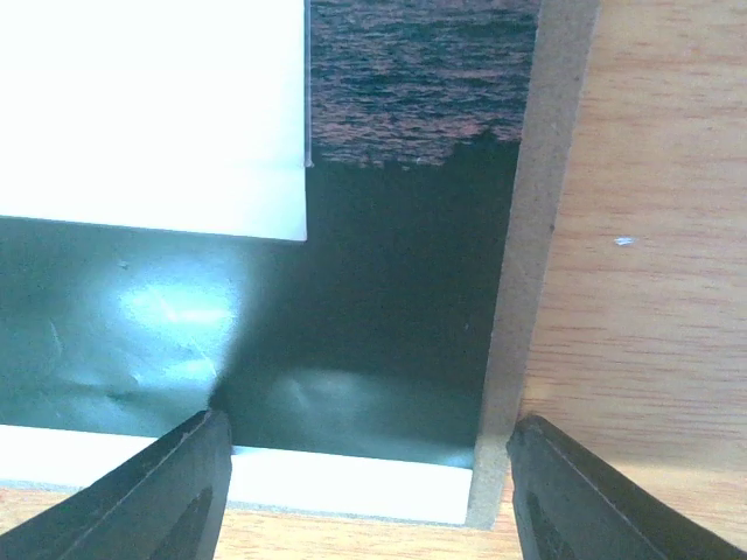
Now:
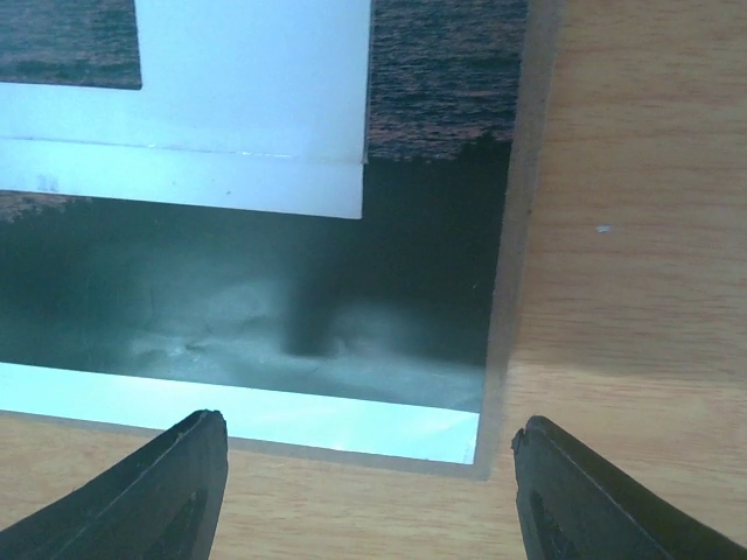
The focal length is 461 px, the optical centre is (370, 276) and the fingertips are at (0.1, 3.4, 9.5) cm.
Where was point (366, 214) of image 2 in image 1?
[318, 234]
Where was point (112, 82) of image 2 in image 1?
out of view
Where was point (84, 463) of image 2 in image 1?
[2, 514]
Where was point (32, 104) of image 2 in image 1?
out of view
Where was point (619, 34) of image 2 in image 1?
out of view
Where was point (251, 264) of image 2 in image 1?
[175, 294]
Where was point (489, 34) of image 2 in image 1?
out of view
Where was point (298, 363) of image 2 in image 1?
[247, 412]
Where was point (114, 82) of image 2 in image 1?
out of view
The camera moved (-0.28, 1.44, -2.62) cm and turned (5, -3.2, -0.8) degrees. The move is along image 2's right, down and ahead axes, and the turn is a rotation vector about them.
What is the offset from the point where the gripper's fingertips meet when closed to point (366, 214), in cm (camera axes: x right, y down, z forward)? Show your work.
Same point in image 1: (318, 234)
Lens distortion: small
Corrected for the turn = (318, 234) rotated by (-5, 3.2, 0.8) degrees = (344, 274)
Disparity in y = 274 − 214 = 60 px
Pixels from centre = 274 − 276 = -2 px
Depth = (focal length × move down − pixels from centre × move ahead) ÷ disparity = (461 × 1.44 − (-2) × (-2.62)) ÷ 60 = (663.84 − 5.24) ÷ 60 = 658.6 ÷ 60 = 11.0 cm
Right of the camera = (x − centre x) × depth ÷ focal length = (366 − 370) × 11.0 ÷ 461 = -0.1 cm
Down from the camera = (y − centre y) × depth ÷ focal length = (214 − 276) × 11.0 ÷ 461 = -1.5 cm
From the fingertips = (right, down, depth) − fingertips = (-0.1, -1.5, 11.0) − (0.1, 3.4, 9.5) = (-0.2, -4.9, 1.5) cm
Between the fingers? no
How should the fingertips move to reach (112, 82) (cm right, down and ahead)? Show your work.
Same point in image 1: out of view, so can't triangulate
Estimated depth ≈ 10.8 cm
Right of the camera = (x − centre x) × depth ÷ focal length = (112 − 370) × 10.8 ÷ 461 = -6.0 cm
Down from the camera = (y − centre y) × depth ÷ focal length = (82 − 276) × 10.8 ÷ 461 = -4.5 cm
From the fingertips = (right, down, depth) − fingertips = (-6.0, -4.5, 10.8) − (0.1, 3.4, 9.5) = (-6.1, -7.9, 1.3) cm
Between the fingers? no
